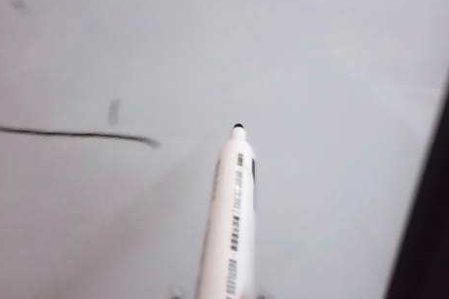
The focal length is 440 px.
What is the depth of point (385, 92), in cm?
26.0
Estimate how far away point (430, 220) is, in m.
0.268
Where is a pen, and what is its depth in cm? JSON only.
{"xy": [231, 232], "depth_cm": 11.5}
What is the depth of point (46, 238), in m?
0.312
